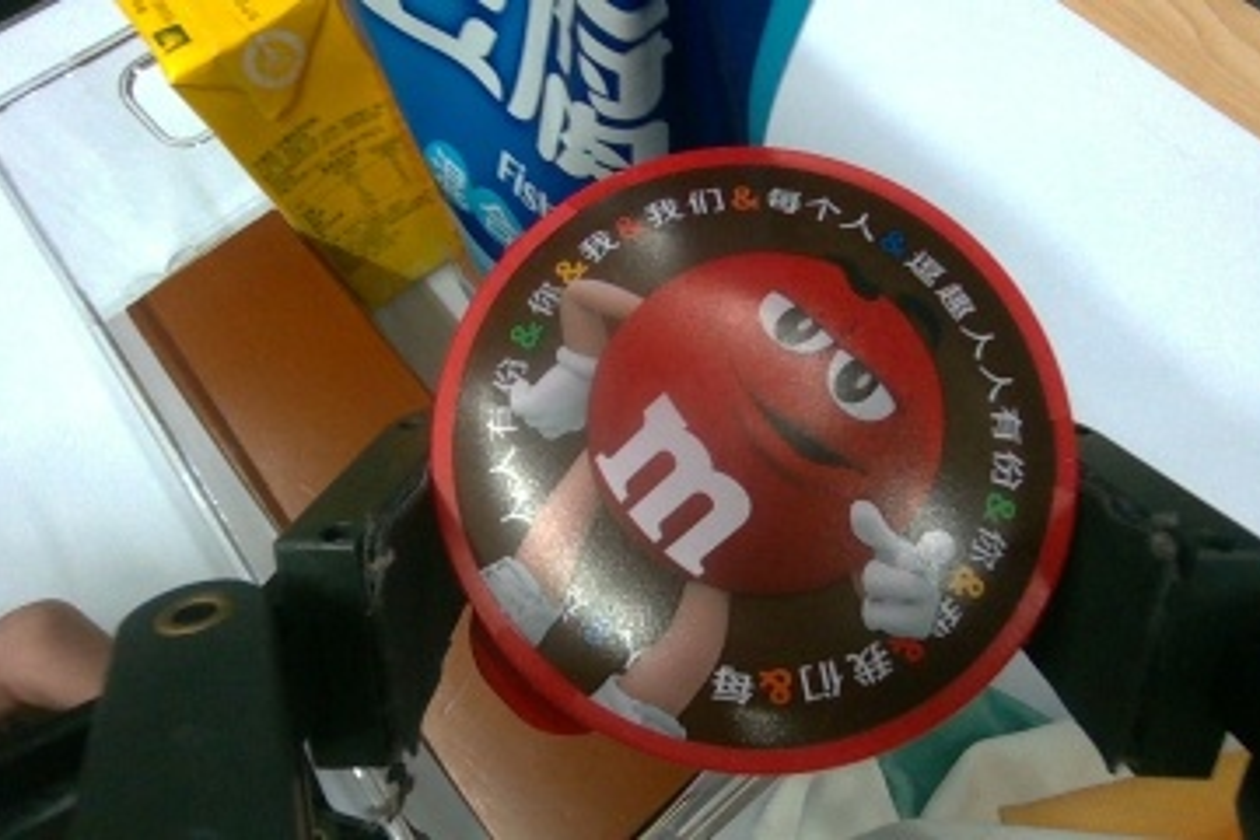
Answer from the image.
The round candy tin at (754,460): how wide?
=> 6.7 centimeters
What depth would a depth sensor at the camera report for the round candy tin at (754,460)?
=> 8.0 centimeters
